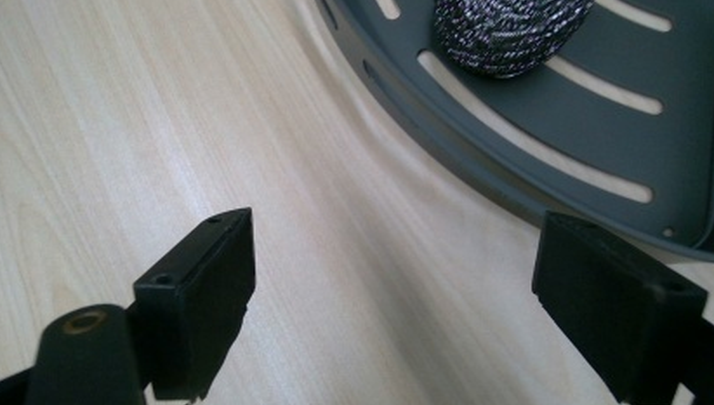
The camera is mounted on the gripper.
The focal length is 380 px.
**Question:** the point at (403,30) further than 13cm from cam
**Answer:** yes

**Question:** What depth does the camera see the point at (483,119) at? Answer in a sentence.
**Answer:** The point at (483,119) sits about 16.9cm away.

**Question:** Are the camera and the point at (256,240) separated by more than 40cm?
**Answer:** no

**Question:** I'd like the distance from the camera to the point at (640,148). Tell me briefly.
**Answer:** Somewhere near 16.2cm.

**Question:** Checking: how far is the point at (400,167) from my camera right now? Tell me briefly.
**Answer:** Somewhere near 16.8cm.

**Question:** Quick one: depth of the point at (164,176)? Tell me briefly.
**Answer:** Close to 17.4cm.

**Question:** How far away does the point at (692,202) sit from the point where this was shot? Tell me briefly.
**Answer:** Roughly 15.7cm.

